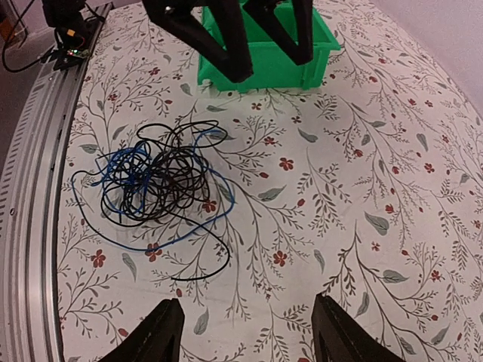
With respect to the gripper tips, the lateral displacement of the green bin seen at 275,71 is 4 cm to the right.
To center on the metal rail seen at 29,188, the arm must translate left.
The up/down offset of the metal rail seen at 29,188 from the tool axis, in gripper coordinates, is 4 cm down.
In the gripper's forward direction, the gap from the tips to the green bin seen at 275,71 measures 28 cm.
